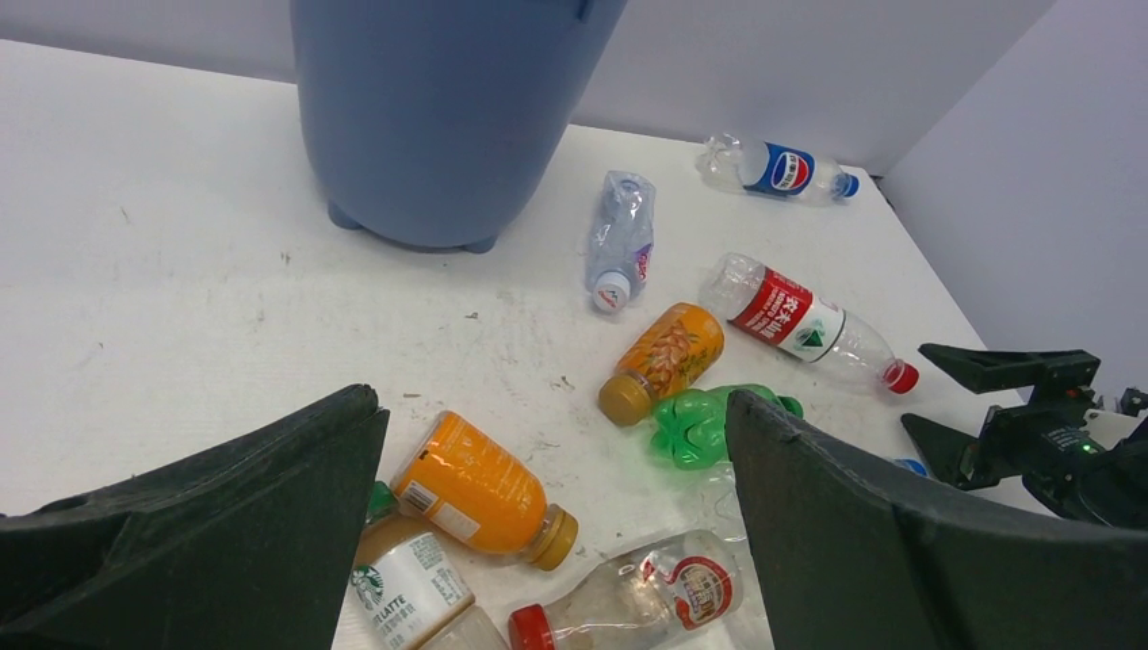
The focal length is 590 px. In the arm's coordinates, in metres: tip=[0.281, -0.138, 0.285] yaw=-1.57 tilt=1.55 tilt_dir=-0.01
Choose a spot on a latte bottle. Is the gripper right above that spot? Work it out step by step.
Latte bottle: at (408, 584)
Going straight down, the gripper lands at: (419, 599)
Error right in the picture ≈ -0.008 m
Error up in the picture ≈ 0.007 m
Picture right, in the arm's axes = (cos(yaw), sin(yaw)) = (cos(-1.57), sin(-1.57)) = (0.001, -1.000)
Picture up, in the arm's axes = (-sin(yaw), cos(yaw)) = (1.000, 0.001)
Move = error right × picture right + error up × picture up = -0.008 × (0.001, -1.000) + 0.007 × (1.000, 0.001) = (0.007, 0.008) m
New position = tip + move = (0.281, -0.138) + (0.007, 0.008) = (0.288, -0.130) m
Distance to move = √(0.007² + 0.008²) = 0.011 m
Lined up (within 0.02 m)? 0.011 < 0.02, so yes
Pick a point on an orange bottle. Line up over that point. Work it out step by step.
Orange bottle: at (475, 489)
Going straight down, the gripper lands at: (419, 599)
Error right in the picture ≈ 0.022 m
Error up in the picture ≈ 0.063 m
Picture right, in the arm's axes = (cos(yaw), sin(yaw)) = (cos(-1.57), sin(-1.57)) = (0.001, -1.000)
Picture up, in the arm's axes = (-sin(yaw), cos(yaw)) = (1.000, 0.001)
Move = error right × picture right + error up × picture up = 0.022 × (0.001, -1.000) + 0.063 × (1.000, 0.001) = (0.063, -0.022) m
New position = tip + move = (0.281, -0.138) + (0.063, -0.022) = (0.344, -0.160) m
Distance to move = √(0.063² + (-0.022)²) = 0.067 m
Lined up to begin with (within 0.02 m)? 0.067 ≥ 0.02, so no
